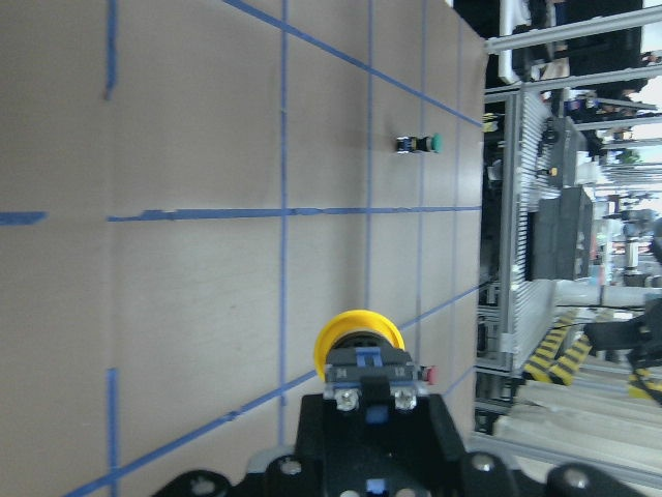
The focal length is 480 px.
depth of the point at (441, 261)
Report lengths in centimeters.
roughly 117.0 centimeters
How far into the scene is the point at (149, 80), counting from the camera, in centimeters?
roughly 45.8 centimeters
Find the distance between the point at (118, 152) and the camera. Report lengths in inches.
roughly 17.1 inches
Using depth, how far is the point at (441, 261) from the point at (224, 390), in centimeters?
roughly 73.7 centimeters
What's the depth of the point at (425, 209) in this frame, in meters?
roughly 1.067 meters
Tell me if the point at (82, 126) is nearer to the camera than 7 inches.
nope
